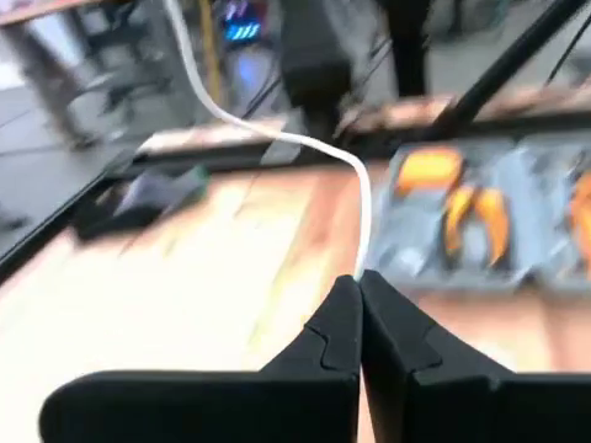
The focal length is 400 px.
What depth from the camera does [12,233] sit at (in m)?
2.241

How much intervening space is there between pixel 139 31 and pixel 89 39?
43.1 centimetres

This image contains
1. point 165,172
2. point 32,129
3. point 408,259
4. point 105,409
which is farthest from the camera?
point 32,129

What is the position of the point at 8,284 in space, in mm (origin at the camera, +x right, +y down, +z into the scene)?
(-342, 76, 497)

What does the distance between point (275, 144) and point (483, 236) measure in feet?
1.093

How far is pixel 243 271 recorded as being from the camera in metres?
0.401

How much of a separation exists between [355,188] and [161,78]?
2.819 metres

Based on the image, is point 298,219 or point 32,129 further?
point 32,129

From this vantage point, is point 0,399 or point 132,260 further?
point 132,260

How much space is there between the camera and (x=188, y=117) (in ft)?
9.384

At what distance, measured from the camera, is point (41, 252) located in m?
0.539

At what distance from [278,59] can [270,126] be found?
21.2 cm

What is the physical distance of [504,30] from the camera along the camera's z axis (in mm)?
2956

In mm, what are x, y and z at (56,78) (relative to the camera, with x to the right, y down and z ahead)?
(-1698, -1021, 2956)

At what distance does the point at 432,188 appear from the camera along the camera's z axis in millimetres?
393

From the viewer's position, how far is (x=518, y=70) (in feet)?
1.268

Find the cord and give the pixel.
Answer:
(326, 149)

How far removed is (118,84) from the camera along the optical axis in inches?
120.16
